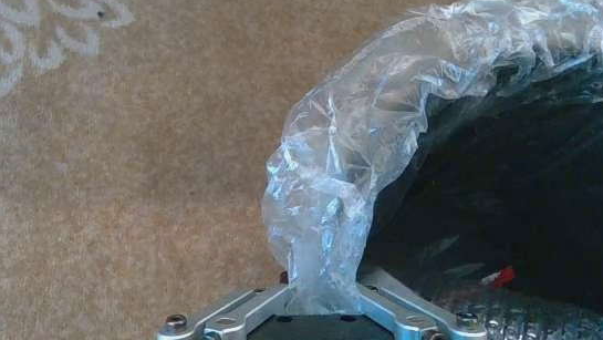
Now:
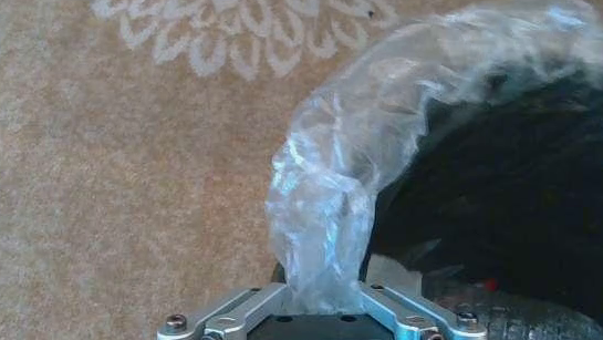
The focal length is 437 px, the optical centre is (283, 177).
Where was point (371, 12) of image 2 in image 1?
[101, 13]
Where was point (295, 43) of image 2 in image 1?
[15, 57]
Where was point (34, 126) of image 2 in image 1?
out of view
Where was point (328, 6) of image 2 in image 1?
[50, 12]
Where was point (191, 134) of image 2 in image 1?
out of view
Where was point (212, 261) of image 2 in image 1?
out of view
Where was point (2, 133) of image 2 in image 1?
out of view
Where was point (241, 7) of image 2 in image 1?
out of view
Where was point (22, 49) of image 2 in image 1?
out of view
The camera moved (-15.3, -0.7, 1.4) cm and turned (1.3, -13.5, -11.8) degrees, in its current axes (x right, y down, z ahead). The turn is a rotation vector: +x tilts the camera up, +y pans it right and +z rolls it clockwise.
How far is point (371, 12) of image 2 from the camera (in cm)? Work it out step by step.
Same point in image 1: (101, 13)
Lens distortion: small
Without the rotation = (101, 13) rotated by (-1.3, 13.5, 11.8) degrees = (246, 12)
Parallax in x = 246 - 371 = -125 px
Pixels from centre = 246 - 283 = -37 px
Depth = (focal length · move right - pixels from centre · move ahead) / parallax = (437 · (-15.3) - (-37) · 1.4) / (-125) = (-6686.1 - (-51.8)) / (-125) = -6634.3 / (-125) = 53.1 cm
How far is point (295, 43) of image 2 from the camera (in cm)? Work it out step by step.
Same point in image 1: (15, 57)
Lens distortion: small
Without the rotation = (15, 57) rotated by (-1.3, 13.5, 11.8) degrees = (166, 42)
Parallax in x = 166 - 295 = -129 px
Pixels from centre = 166 - 283 = -117 px
Depth = (focal length · move right - pixels from centre · move ahead) / parallax = (437 · (-15.3) - (-117) · 1.4) / (-129) = (-6686.1 - (-163.8)) / (-129) = -6522.3 / (-129) = 50.6 cm
